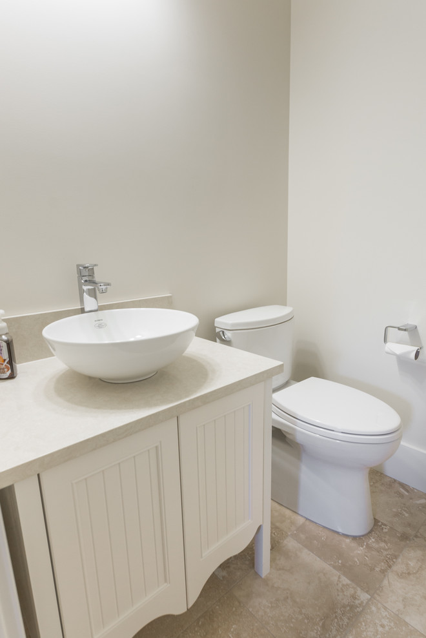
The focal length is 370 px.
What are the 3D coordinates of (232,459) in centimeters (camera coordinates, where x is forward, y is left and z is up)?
(105, -6, -40)

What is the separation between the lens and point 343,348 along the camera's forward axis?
1870 mm

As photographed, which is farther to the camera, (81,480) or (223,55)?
(223,55)

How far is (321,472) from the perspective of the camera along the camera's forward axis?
1.45 m

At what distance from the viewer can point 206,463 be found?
98 centimetres

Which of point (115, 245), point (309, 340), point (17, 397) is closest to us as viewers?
point (17, 397)

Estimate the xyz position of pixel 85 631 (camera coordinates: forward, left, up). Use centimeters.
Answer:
(81, 28, -69)

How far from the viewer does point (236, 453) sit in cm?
106

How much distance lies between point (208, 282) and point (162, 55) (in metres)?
0.87

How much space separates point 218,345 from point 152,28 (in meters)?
1.15

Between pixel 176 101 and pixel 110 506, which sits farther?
pixel 176 101

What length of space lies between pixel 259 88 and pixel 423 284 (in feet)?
3.80

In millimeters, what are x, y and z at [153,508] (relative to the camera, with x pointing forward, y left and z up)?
(879, 143, -454)

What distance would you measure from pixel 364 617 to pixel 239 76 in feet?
6.80

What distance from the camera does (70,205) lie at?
1186 millimetres

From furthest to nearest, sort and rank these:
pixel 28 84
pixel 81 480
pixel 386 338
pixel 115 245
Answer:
pixel 386 338 → pixel 115 245 → pixel 28 84 → pixel 81 480

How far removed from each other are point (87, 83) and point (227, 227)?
2.50 ft

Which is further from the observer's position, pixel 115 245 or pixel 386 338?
pixel 386 338

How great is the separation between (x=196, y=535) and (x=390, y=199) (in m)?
1.49

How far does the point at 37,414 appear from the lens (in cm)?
82

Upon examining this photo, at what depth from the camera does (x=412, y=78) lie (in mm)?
1445

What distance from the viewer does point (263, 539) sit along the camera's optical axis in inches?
48.3

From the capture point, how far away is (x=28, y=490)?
0.68 meters
